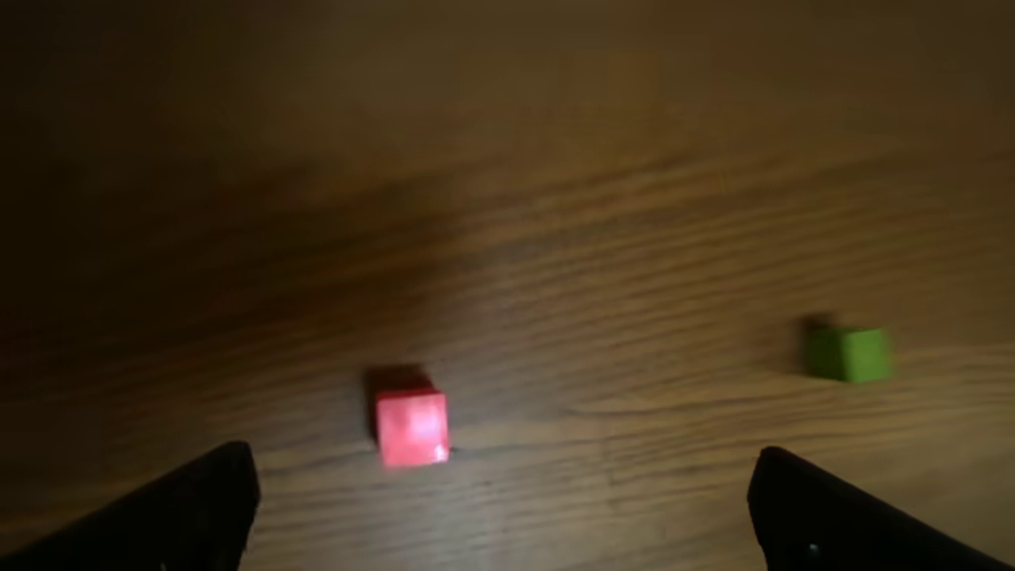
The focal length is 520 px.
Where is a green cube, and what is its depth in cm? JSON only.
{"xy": [847, 351], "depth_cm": 26.3}
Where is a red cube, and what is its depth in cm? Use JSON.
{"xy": [409, 410], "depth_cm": 20.0}
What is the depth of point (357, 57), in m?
0.231
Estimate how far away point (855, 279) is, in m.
0.299
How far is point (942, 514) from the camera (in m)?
0.300
